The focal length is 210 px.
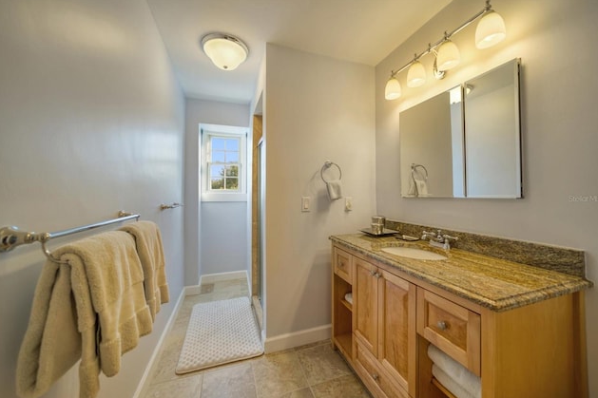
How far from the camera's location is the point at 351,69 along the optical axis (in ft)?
6.35

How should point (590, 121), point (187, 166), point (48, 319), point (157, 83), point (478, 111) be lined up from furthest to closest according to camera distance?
1. point (187, 166)
2. point (157, 83)
3. point (478, 111)
4. point (590, 121)
5. point (48, 319)

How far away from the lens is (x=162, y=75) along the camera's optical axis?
5.61ft

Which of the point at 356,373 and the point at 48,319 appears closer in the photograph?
the point at 48,319

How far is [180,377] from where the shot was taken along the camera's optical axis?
1.45 metres

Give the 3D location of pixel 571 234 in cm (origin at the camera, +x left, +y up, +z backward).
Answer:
(-114, -15, -88)

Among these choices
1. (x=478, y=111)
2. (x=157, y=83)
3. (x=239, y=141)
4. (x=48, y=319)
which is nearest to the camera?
(x=48, y=319)

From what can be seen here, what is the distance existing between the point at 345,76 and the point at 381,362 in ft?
7.02

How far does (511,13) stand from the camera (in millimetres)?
1064

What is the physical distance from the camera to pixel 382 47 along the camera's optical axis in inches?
69.5

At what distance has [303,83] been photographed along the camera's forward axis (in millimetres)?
1776

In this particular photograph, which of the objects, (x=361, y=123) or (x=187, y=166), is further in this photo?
(x=187, y=166)

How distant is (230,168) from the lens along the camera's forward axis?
3205 mm

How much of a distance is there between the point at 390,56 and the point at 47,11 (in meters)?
2.06

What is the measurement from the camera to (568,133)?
2.94 feet

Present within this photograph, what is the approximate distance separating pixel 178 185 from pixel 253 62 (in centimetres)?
147

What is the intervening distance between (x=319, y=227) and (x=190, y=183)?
1.81 meters

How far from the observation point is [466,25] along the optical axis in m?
1.15

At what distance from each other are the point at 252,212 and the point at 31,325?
6.09 feet

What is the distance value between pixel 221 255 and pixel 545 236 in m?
3.17

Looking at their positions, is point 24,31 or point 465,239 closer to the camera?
point 24,31

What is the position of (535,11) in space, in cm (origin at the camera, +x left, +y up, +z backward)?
(-110, 87, -98)

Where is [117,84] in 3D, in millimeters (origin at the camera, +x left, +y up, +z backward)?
(857, 543, -1009)
